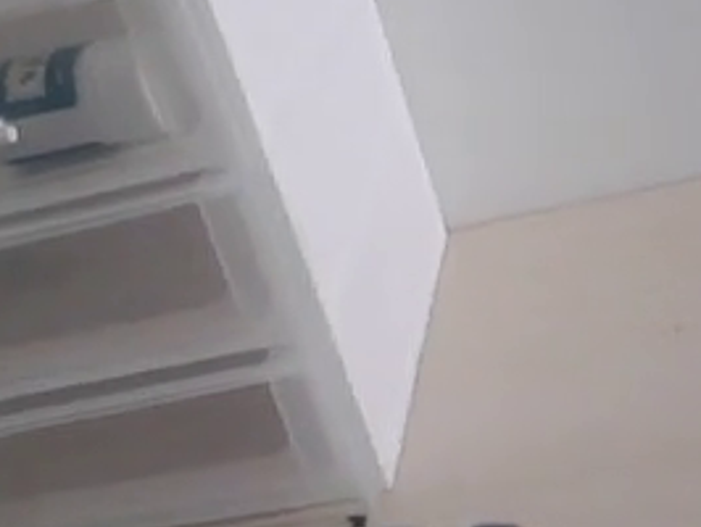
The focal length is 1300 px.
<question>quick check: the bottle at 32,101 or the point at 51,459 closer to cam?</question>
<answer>the bottle at 32,101</answer>
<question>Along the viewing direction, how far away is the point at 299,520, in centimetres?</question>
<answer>51 cm, roughly.</answer>
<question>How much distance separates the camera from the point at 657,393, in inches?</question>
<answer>It's 20 in away.</answer>
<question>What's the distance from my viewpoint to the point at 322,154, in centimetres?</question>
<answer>Approximately 52 cm.</answer>
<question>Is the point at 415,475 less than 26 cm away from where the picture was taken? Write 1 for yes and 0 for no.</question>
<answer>0</answer>
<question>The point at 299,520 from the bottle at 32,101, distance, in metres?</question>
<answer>Approximately 0.19 m.</answer>
